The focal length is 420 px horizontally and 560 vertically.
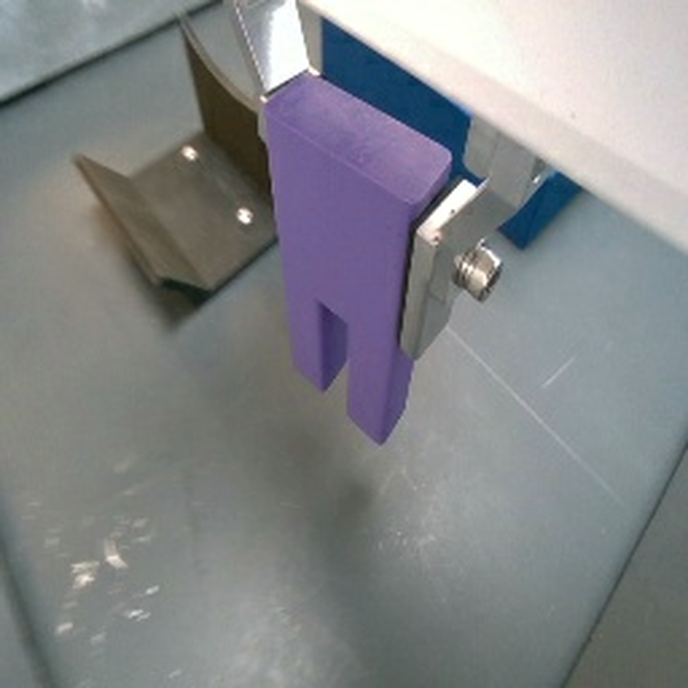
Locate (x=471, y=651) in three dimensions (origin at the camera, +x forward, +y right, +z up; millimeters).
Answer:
(191, 62, -106)

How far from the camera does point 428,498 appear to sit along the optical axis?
0.22 meters

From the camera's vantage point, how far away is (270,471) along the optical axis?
0.752ft

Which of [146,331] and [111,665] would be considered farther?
[146,331]

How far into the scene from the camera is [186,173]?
327 millimetres

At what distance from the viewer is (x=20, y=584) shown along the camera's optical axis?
0.20 metres

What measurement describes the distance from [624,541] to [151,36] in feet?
1.69

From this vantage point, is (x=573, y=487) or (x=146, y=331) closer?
(x=573, y=487)

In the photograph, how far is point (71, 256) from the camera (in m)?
0.30

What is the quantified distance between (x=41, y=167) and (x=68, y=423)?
196 millimetres

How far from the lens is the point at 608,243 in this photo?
30.1 cm

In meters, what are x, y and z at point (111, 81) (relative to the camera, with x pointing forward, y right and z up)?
(0.398, -0.215, 0.189)

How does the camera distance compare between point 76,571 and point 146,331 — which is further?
point 146,331

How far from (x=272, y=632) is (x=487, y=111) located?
188mm

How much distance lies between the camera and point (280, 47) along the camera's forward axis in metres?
0.12

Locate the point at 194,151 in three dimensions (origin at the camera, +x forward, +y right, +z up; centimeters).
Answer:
(33.3, -11.3, 11.5)

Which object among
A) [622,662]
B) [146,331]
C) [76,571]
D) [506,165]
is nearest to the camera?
[506,165]

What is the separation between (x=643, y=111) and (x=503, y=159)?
3.3 centimetres

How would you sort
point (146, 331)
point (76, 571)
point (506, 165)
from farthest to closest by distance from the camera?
point (146, 331) > point (76, 571) > point (506, 165)

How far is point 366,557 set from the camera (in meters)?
0.21

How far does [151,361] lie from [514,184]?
0.761 feet

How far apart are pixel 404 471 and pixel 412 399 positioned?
35mm

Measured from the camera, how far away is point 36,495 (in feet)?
0.73
